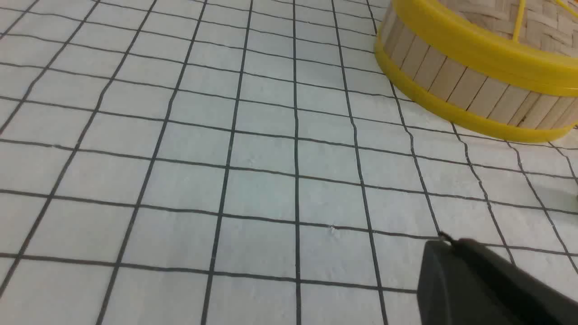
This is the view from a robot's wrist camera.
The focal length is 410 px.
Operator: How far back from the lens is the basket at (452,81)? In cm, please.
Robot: ~34 cm
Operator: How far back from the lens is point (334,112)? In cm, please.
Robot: ~34 cm
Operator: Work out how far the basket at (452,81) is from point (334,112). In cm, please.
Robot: ~10 cm
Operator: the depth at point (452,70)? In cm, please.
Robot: ~34 cm
